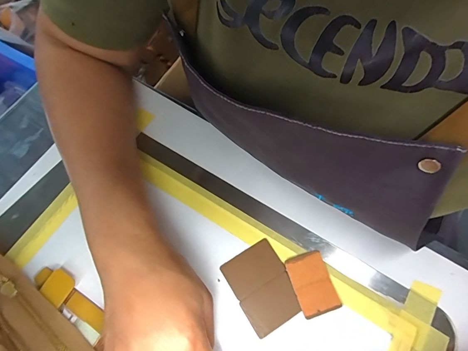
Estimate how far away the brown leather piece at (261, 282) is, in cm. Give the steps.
Edge pixels: (242, 251), (284, 323)
True size ≈ 7.5 cm
Size in the image = √((284 - 242)² + (323 - 251)²) = 83 px
Focal length ≈ 310 px
Depth = focal length · true size / size in the image = 310 · 7.5 / 83 = 28.0 cm
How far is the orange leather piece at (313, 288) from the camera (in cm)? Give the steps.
Edge pixels: (301, 253), (324, 313)
True size ≈ 5.7 cm
Size in the image = √((324 - 301)² + (313 - 253)²) = 64 px
Depth = focal length · true size / size in the image = 310 · 5.7 / 64 = 27.6 cm
